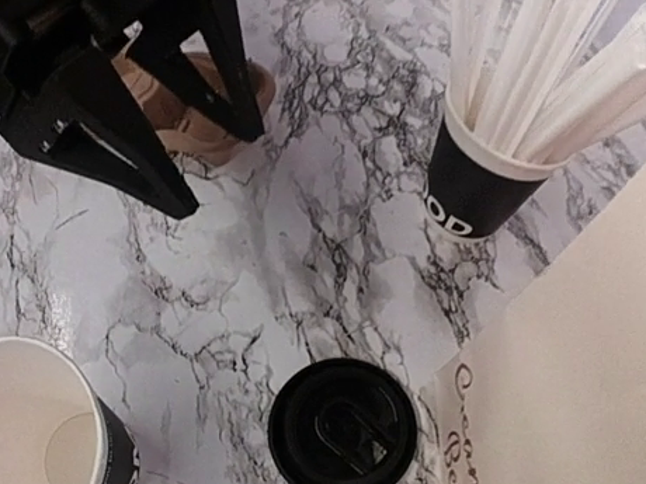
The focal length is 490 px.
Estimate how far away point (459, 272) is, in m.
0.33
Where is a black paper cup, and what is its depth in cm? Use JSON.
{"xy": [478, 187], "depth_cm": 27.4}
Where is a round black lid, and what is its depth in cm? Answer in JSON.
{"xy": [344, 422], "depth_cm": 27.1}
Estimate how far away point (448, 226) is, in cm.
32.5
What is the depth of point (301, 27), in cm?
44.0
